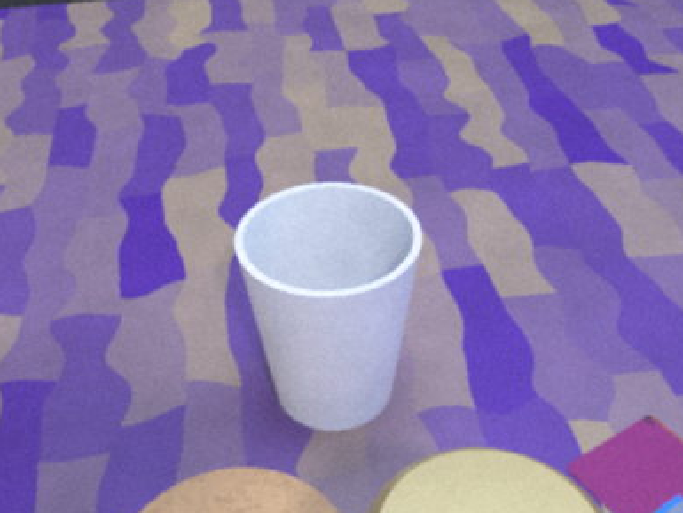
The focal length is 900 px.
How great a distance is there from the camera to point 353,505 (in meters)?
0.39

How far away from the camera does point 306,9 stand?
0.79m

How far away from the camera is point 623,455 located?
40.1 centimetres

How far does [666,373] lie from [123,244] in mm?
307

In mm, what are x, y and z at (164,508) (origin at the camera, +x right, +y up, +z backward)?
(-74, -105, -380)

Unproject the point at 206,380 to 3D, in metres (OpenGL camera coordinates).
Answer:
(-0.066, -0.061, -0.442)

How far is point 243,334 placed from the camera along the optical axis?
467 millimetres

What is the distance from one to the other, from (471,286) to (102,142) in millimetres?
285

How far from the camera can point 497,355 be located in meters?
0.45

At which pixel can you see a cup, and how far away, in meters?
[330,331], 0.365 meters

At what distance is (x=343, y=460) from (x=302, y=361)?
5.3cm

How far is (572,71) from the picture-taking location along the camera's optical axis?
0.69 metres

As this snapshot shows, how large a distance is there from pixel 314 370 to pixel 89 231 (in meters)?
0.22

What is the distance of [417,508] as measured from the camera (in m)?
0.24

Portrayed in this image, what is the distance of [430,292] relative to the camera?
490 millimetres
